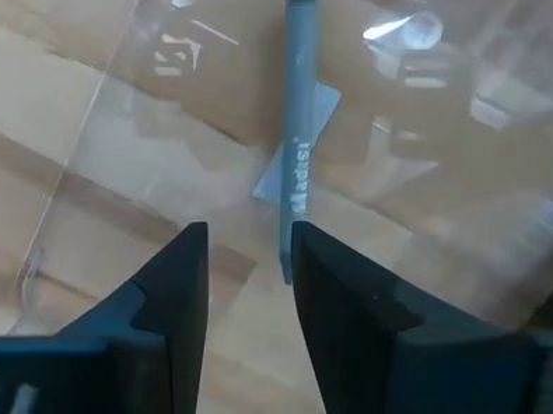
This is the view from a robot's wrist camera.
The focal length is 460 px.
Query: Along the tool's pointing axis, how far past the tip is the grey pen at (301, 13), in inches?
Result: 1.3 in from the fingertips.
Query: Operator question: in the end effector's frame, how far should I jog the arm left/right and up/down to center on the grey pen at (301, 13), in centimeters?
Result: Go 1.4 cm to the right and 5.1 cm up.
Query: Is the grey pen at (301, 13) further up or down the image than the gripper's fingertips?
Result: The grey pen at (301, 13) is further up in the image.
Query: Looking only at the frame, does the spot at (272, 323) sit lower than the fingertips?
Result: Yes.
